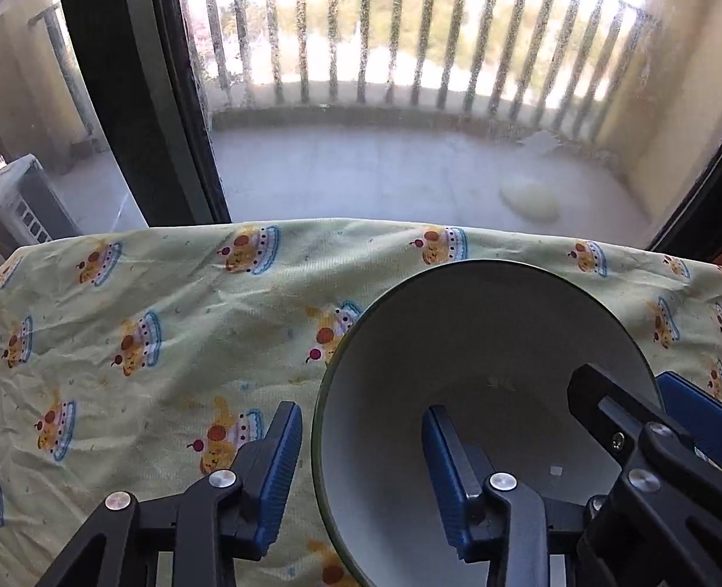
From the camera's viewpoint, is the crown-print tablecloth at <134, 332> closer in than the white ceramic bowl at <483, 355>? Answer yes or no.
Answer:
No.
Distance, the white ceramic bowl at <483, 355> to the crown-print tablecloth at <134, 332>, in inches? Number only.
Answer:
7.1
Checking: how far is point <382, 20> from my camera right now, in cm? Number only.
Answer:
28.4
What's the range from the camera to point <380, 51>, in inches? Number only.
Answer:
12.3
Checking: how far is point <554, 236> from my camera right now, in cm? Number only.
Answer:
23.0
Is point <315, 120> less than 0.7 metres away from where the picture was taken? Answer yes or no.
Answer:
Yes.
